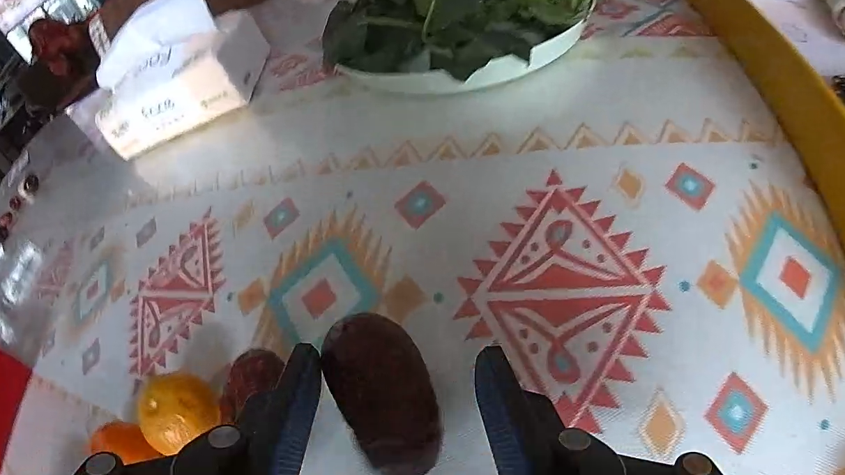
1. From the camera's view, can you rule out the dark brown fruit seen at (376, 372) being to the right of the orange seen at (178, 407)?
no
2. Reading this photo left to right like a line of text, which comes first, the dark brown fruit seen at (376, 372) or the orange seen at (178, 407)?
the orange
